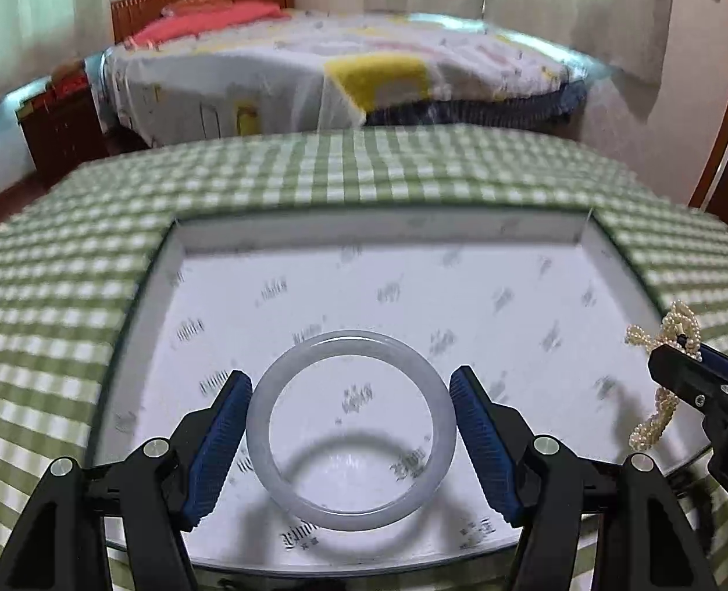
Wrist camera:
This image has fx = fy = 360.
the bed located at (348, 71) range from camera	45.1 cm.
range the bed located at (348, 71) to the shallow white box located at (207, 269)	38.8 cm.
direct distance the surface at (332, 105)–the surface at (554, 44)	137.9 cm.
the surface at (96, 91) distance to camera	143.7 cm.
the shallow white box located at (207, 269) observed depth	23.6 cm.
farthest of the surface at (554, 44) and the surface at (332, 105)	The surface at (554, 44).
